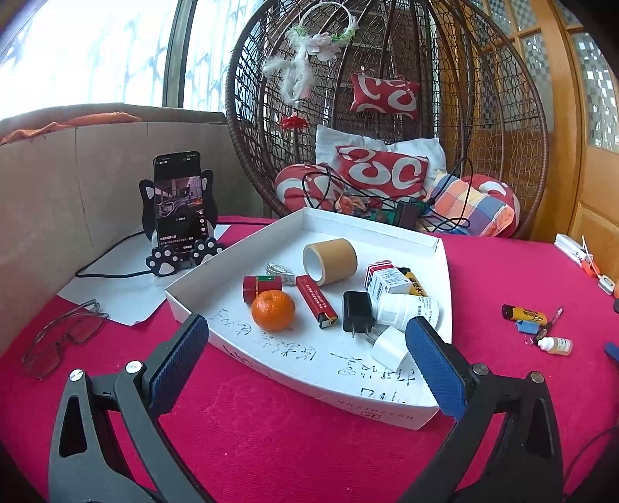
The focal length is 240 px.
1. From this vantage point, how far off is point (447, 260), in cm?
36.1 centimeters.
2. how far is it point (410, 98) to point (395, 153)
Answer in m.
0.282 meters.
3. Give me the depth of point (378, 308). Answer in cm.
22.1 centimeters.
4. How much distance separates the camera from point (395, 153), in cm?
85.0 centimeters.
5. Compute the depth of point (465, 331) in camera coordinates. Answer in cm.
21.4 centimeters.
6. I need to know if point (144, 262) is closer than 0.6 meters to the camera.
Yes.
